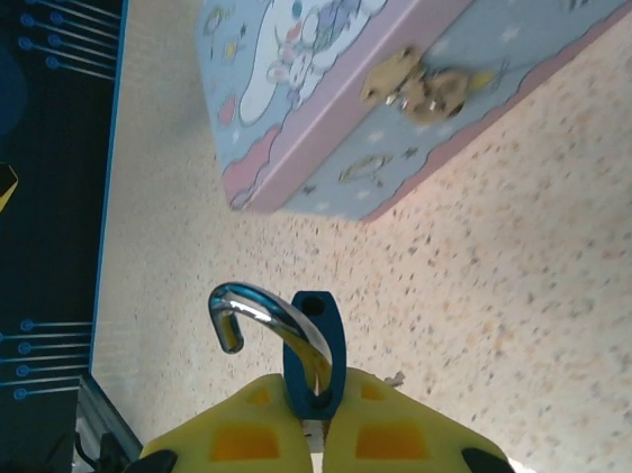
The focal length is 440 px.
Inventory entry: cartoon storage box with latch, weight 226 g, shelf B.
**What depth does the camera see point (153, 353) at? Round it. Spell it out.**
Eighteen inches

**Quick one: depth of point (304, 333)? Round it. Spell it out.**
Three inches

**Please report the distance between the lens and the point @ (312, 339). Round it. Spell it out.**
Three inches

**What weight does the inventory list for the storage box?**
226 g

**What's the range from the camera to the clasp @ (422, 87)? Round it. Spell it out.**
Six inches

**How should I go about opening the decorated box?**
Undo the latch gently first.

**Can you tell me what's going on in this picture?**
A yellow gripper holds a blue piece with a shiny curved metal hook above a speckled surface, near a pastel cartoon box and a dark mat with blue lines.

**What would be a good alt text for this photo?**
Yellow gripper fingers holding a hooked metal item beside a pastel cartoon box on a speckled tabletop.

